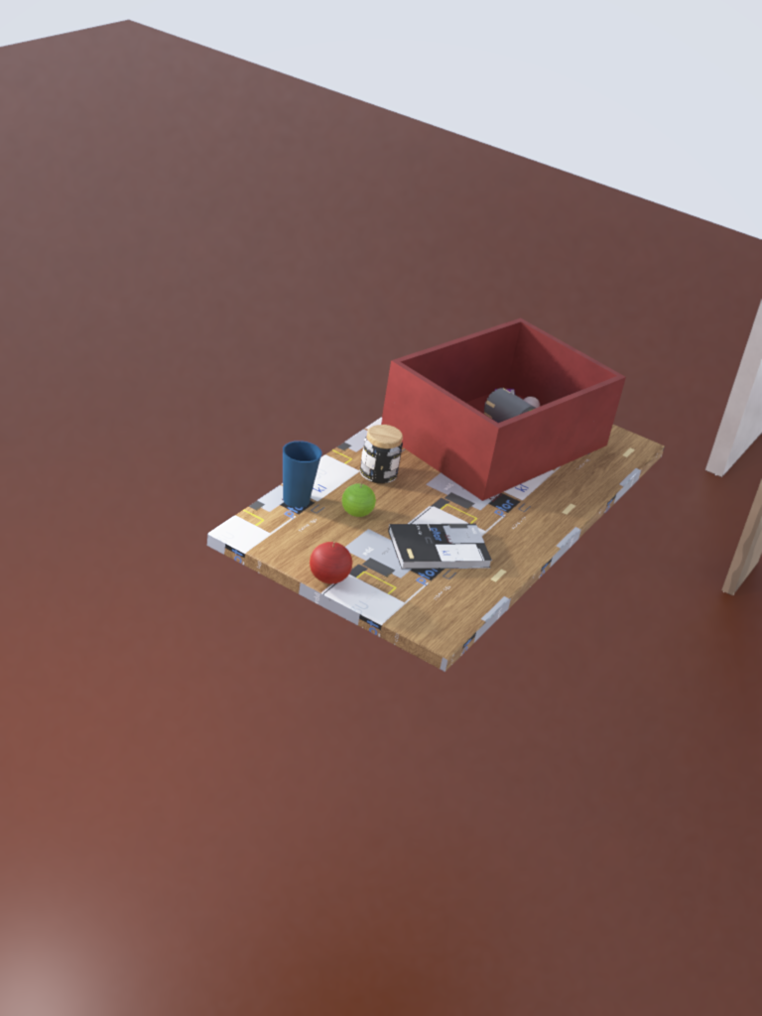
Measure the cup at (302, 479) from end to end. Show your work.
True size: about 12.2 cm
Opposite edges: (302, 442), (302, 506)
Size in the image = 506 - 442 = 64 px
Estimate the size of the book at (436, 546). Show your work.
True size: about 17.6 cm
Opposite edges: (393, 546), (485, 546)
Size in the image = 485 - 393 = 92 px
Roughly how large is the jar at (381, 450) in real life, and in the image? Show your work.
True size: about 11.3 cm
Opposite edges: (377, 482), (386, 425)
Size in the image = sqrt((386 - 377)^2 + (482 - 425)^2) = 58 px
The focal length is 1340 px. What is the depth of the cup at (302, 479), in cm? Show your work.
Depth = focal length * true size / size in the image = 1340 * 12.2 / 64 = 255.4 cm
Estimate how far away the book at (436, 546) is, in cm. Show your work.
Depth = focal length * true size / size in the image = 1340 * 17.6 / 92 = 256.3 cm
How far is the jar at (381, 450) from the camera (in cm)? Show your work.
Depth = focal length * true size / size in the image = 1340 * 11.3 / 58 = 261.1 cm
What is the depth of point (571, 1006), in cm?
273.5
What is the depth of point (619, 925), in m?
2.924
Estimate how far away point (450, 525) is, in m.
2.532
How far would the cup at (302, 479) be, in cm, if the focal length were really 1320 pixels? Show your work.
Depth = focal length * true size / size in the image = 1320 * 12.2 / 64 = 251.6 cm
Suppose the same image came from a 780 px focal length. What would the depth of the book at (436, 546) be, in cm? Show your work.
Depth = focal length * true size / size in the image = 780 * 17.6 / 92 = 149.2 cm
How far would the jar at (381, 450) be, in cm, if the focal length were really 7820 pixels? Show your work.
Depth = focal length * true size / size in the image = 7820 * 11.3 / 58 = 1523.6 cm
